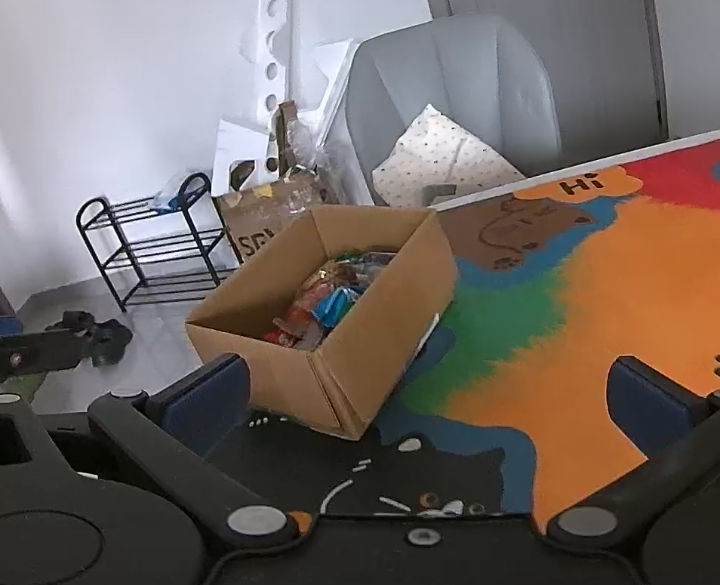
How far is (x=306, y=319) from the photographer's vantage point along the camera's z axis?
50.6cm

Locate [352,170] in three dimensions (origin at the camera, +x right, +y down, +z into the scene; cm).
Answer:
(-3.4, -47.8, 220.1)

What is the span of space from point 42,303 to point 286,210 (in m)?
1.64

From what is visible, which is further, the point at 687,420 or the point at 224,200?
the point at 224,200

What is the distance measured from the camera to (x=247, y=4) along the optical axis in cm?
189.2

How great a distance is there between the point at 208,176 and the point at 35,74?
96.7cm

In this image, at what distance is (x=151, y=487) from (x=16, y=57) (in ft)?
8.81

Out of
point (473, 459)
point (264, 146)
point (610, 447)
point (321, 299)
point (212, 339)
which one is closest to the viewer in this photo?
point (610, 447)

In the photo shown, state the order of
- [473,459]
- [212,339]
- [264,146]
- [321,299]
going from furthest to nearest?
[264,146] → [321,299] → [212,339] → [473,459]

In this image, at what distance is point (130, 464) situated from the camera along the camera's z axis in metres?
0.08

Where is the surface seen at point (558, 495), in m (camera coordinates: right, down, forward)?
(0.127, 0.137, 0.341)

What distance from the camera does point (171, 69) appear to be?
2041mm

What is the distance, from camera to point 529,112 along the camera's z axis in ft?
3.83

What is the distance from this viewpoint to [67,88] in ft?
6.89

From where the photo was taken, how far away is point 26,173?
7.645 feet

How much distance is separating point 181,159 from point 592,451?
7.208 ft

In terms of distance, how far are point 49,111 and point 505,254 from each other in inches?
91.57

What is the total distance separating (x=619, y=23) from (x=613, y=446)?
204.1 centimetres

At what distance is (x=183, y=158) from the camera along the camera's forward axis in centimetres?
224.2

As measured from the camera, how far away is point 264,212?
6.562ft

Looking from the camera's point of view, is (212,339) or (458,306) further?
(458,306)

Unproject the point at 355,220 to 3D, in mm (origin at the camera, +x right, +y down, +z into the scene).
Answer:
(-5, -71, 562)

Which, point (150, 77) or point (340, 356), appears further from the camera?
point (150, 77)
